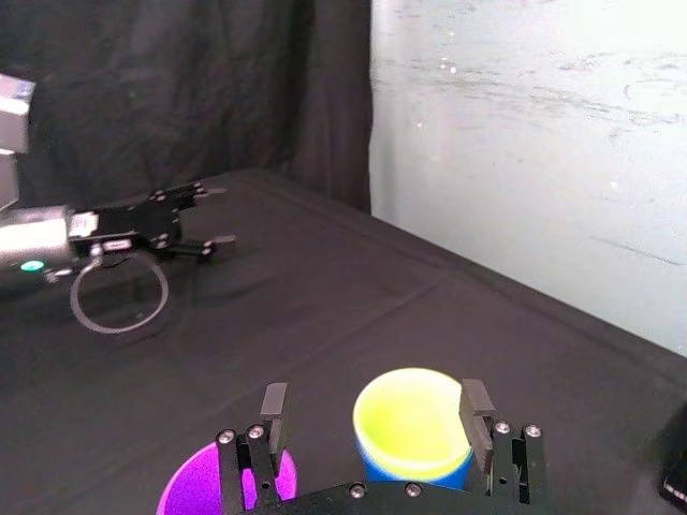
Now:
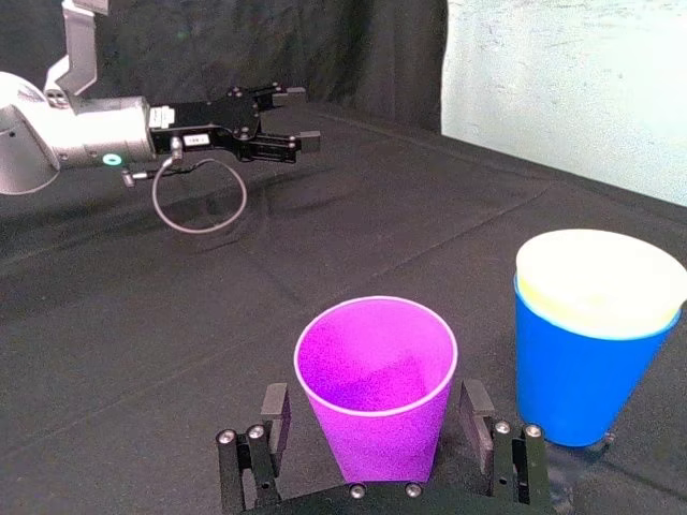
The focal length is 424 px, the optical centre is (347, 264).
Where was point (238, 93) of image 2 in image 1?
[161, 197]
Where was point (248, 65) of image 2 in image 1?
[186, 138]
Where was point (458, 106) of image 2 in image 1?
[390, 172]
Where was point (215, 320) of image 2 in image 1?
[125, 424]
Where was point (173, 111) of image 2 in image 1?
[95, 217]
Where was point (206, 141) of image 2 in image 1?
[127, 245]
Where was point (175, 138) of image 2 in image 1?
[96, 245]
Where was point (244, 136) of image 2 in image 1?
[161, 244]
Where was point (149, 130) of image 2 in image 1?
[70, 239]
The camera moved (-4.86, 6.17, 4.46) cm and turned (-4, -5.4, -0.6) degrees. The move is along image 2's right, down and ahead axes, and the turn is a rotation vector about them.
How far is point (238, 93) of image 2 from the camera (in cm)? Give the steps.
Same point in image 1: (161, 197)
Lens distortion: small
Corrected for the turn = (161, 197) rotated by (4, 5.4, 0.6) degrees = (206, 168)
Shift in y = 168 - 93 = 75 px
Pixels from centre = 168 - 264 = -96 px
Depth = (focal length × move down - pixels from centre × move ahead) / shift = (424 × 6.17 - (-96) × 4.46) / 75 = (2616.08 - (-428.16)) / 75 = 3044.24 / 75 = 40.6 cm
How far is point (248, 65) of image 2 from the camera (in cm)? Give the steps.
Same point in image 1: (186, 138)
Lens distortion: small
Corrected for the turn = (186, 138) rotated by (4, 5.4, 0.6) degrees = (229, 108)
Shift in y = 108 - 65 = 43 px
Pixels from centre = 108 - 264 = -156 px
Depth = (focal length × move down - pixels from centre × move ahead) / shift = (424 × 6.17 - (-156) × 4.46) / 43 = (2616.08 - (-695.76)) / 43 = 3311.84 / 43 = 77.0 cm
